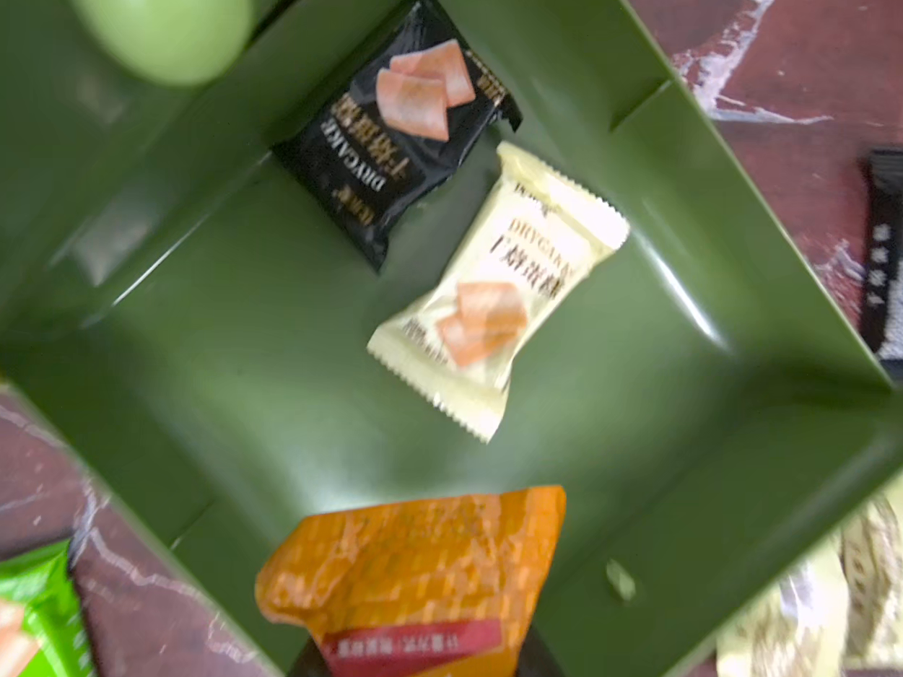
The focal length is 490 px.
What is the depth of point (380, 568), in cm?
8.4
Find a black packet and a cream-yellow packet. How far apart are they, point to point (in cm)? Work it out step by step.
Black packet: pixel (367, 167), depth ≈ 16.2 cm
Cream-yellow packet: pixel (545, 230), depth ≈ 16.7 cm
Difference across the image ≈ 6.4 cm
Depth difference = 16.7 - 16.2 = 0.5 cm
Distance = √(difference across the image² + depth difference²) = √(6.4² + 0.5²) = 6.4 cm
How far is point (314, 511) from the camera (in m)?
0.191
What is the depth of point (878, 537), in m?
0.186
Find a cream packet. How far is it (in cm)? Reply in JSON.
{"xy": [780, 648], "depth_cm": 18.2}
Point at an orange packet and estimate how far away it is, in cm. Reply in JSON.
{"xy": [410, 584], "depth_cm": 8.2}
